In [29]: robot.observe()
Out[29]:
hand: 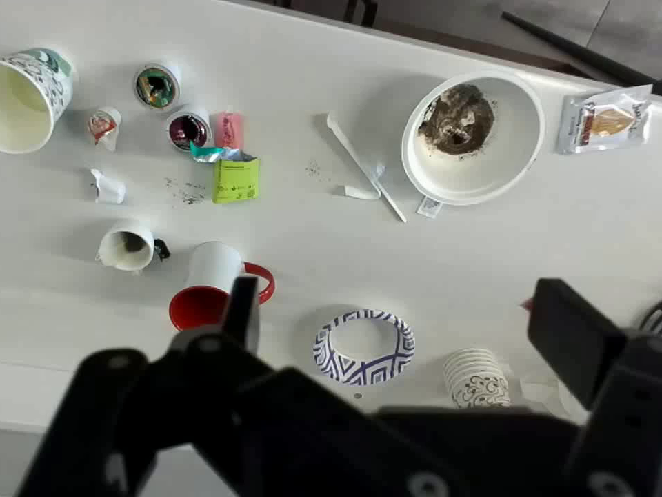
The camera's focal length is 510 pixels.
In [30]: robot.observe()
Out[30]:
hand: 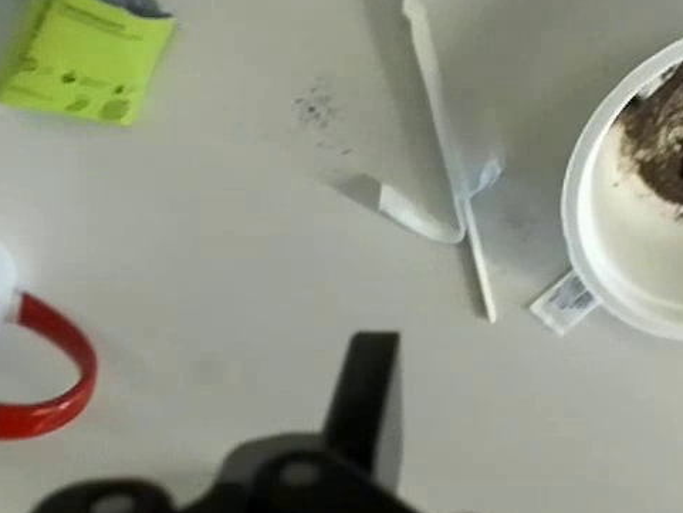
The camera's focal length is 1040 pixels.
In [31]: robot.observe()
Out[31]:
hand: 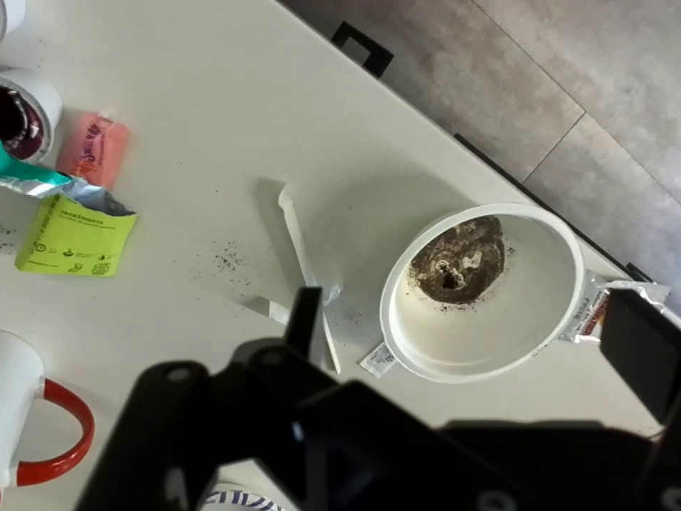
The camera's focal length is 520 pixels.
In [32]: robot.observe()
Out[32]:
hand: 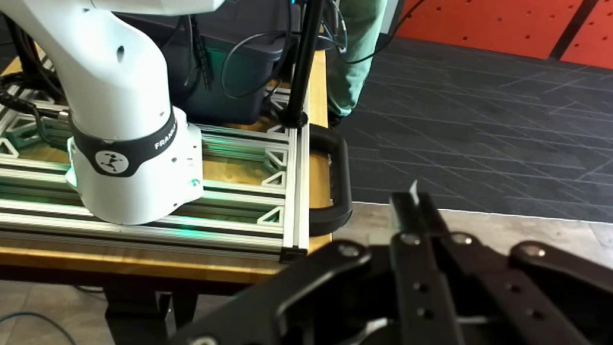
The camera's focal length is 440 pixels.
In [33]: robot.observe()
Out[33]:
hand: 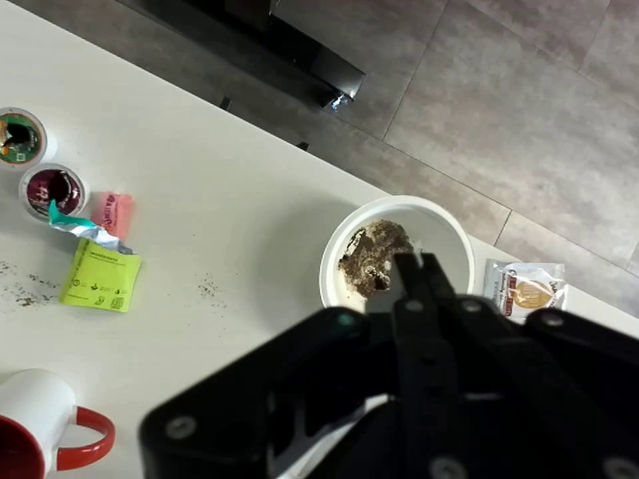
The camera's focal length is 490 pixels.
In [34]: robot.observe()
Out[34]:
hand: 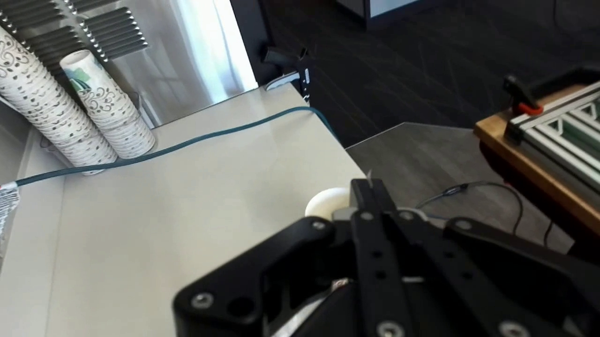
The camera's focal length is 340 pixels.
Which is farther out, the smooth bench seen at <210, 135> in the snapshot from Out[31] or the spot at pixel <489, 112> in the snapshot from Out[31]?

the spot at pixel <489, 112> in the snapshot from Out[31]

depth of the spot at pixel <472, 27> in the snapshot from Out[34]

257.4 cm

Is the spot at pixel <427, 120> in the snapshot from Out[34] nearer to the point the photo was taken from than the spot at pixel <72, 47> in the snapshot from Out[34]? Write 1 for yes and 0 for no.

0

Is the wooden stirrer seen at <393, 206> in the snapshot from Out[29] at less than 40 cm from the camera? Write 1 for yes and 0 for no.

0

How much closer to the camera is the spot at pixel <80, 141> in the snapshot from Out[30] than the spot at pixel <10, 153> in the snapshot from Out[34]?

21.5 cm

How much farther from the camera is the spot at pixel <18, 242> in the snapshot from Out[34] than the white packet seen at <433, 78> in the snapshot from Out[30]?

14.6 cm

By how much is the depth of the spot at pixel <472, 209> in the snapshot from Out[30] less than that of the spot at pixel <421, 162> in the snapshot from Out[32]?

173.2 cm

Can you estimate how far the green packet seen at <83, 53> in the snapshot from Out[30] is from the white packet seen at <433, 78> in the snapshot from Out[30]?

14.1 cm

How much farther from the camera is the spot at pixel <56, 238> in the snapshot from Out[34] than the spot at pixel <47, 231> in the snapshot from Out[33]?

24.1 cm

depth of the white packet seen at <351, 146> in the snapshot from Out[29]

61.2 cm

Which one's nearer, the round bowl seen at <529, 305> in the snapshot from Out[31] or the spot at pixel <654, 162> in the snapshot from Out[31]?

the round bowl seen at <529, 305> in the snapshot from Out[31]

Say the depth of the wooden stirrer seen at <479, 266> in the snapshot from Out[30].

50.2 cm

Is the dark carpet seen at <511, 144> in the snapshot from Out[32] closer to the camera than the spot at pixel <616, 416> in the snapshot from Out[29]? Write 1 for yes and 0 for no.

0

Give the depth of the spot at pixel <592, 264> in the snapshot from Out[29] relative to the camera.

73.2 cm

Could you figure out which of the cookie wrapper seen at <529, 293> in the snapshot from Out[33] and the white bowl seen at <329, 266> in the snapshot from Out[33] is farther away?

the cookie wrapper

